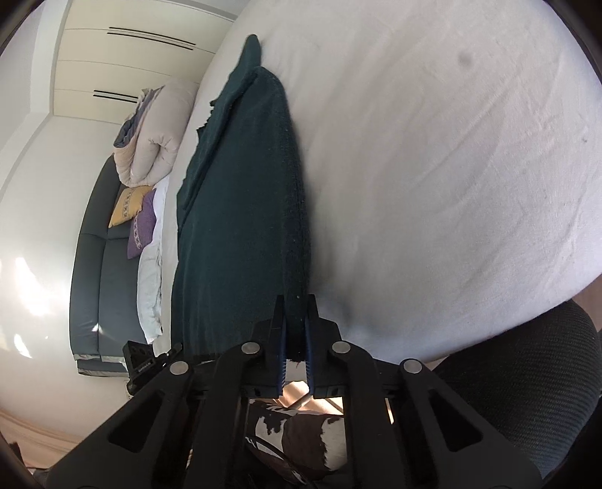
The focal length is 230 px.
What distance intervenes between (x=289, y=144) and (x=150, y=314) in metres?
1.416

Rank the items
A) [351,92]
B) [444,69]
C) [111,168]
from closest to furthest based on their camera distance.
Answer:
[444,69]
[351,92]
[111,168]

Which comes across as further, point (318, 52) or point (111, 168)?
point (111, 168)

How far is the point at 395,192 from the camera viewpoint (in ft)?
0.328

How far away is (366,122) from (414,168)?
44mm

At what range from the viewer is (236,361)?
7.1 cm

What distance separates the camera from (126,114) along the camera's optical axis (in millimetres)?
2128

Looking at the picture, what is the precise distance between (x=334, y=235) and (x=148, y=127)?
1682mm

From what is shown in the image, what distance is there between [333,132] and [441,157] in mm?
77

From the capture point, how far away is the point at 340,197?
0.426ft

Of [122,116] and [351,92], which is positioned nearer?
[351,92]

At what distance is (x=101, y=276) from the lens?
1469mm

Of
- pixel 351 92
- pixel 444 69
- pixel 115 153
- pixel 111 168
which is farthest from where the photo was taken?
pixel 111 168

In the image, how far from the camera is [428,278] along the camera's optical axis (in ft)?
0.285

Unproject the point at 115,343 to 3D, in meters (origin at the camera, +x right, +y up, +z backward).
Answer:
(-1.426, -0.766, -1.295)

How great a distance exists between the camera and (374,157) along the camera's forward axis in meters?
0.110

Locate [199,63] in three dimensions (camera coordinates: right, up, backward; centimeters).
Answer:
(-112.2, 208.5, -189.7)

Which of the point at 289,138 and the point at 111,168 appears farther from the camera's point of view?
the point at 111,168

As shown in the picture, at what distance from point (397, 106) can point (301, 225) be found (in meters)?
0.088

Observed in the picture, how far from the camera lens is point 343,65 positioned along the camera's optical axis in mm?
133

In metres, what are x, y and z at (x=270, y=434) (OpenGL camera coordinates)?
(-0.042, -0.280, -0.263)

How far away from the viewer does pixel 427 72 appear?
0.080 meters

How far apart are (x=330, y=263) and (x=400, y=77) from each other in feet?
0.374
